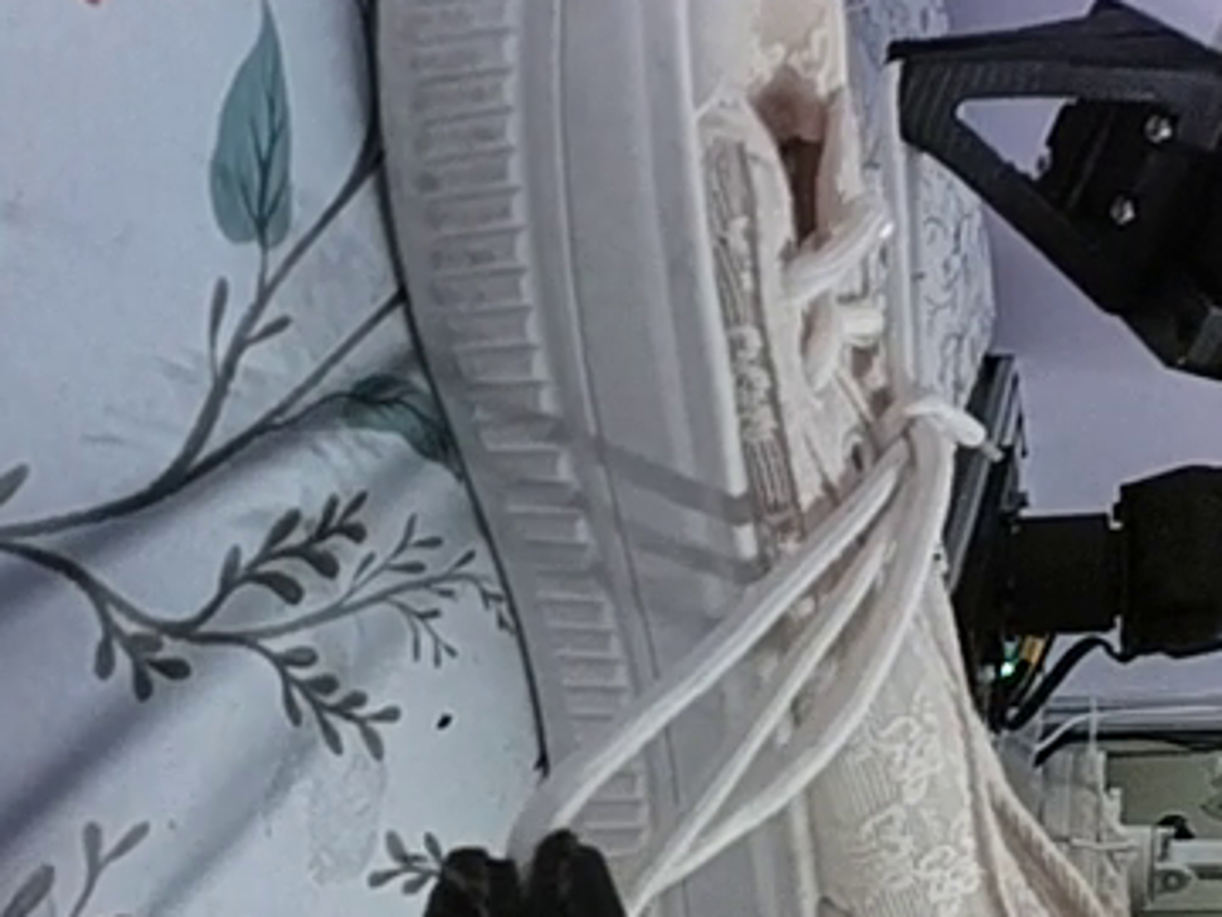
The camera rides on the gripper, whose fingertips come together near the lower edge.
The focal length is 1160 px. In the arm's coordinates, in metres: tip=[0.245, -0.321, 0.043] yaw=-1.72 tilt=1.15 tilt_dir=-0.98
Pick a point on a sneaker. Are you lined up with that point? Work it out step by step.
Sneaker: pixel (653, 246)
Where the gripper would land if lowered straight down: (193, 823)
Offset right in the picture ≈ 0.036 m
Offset up in the picture ≈ 0.068 m
Picture right, in the arm's axes = (cos(yaw), sin(yaw)) = (cos(-1.72), sin(-1.72)) = (-0.149, -0.989)
Picture up, in the arm's axes = (-sin(yaw), cos(yaw)) = (0.989, -0.149)
Move = offset right × picture right + offset up × picture up = 0.036 × (-0.149, -0.989) + 0.068 × (0.989, -0.149) = (0.062, -0.046) m
Target = tip + move = (0.245, -0.321) + (0.062, -0.046) = (0.307, -0.367) m
Length of the move = √(0.062² + (-0.046)²) = 0.077 m
Lined up (within 0.02 m)? 0.077 ≥ 0.02, so no
